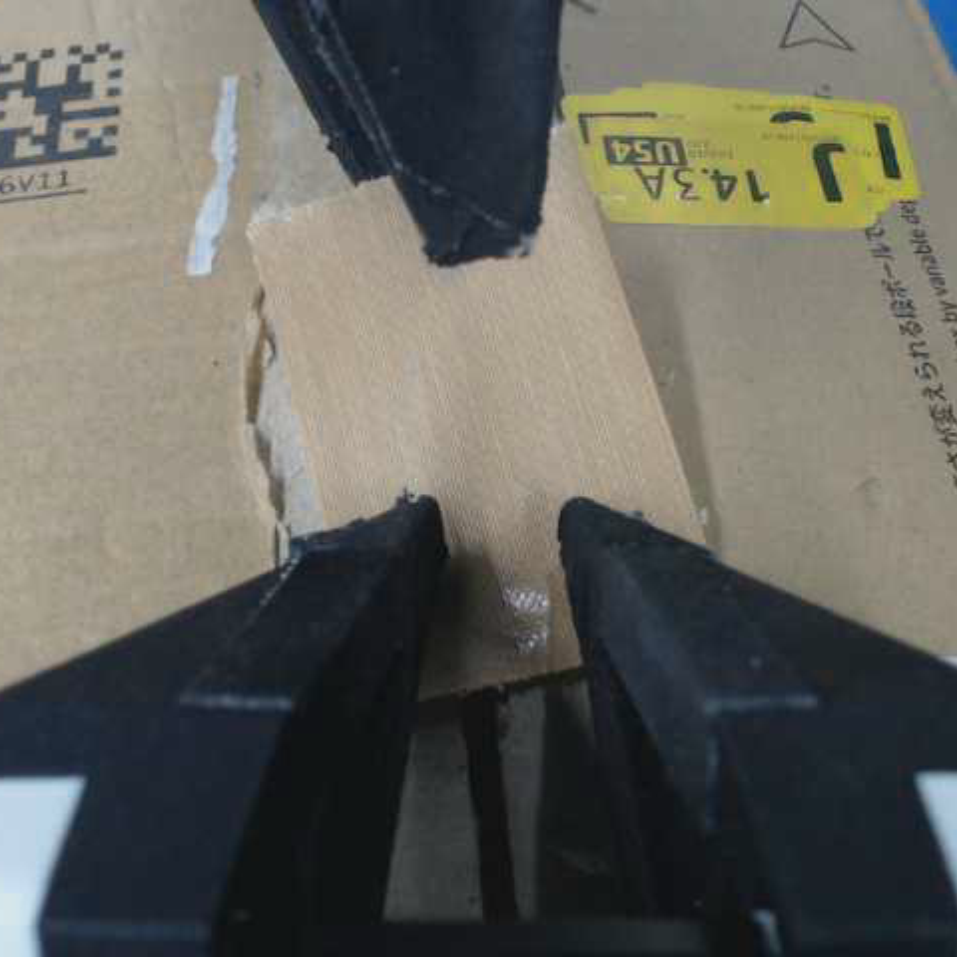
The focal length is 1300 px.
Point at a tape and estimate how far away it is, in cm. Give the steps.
Pixel: (453, 339)
Opposite edges: (310, 477), (646, 365)
Apparent span = sqrt((646 - 310)^2 + (477 - 365)^2) = 354 px
True span ≈ 4.9 cm
Depth = focal length * true span / apparent span = 1300 * 4.9 / 354 = 18.0 cm
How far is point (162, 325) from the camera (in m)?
0.201
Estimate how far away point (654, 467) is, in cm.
17.4
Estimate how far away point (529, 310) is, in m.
0.179
